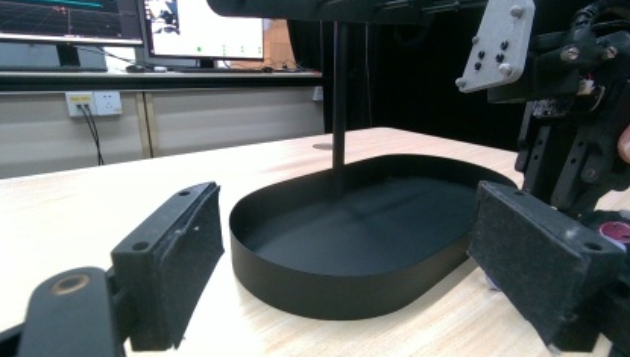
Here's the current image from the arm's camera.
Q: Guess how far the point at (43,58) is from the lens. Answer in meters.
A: The camera is 1.416 meters from the point at (43,58).
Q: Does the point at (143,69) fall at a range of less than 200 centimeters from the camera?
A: yes
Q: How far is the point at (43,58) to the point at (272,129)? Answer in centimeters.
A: About 103.3 centimeters.
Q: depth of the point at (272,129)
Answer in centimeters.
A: Somewhere near 157.4 centimeters.
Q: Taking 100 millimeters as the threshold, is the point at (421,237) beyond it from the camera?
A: yes
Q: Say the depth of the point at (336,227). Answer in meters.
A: It's roughly 0.292 meters from the lens.
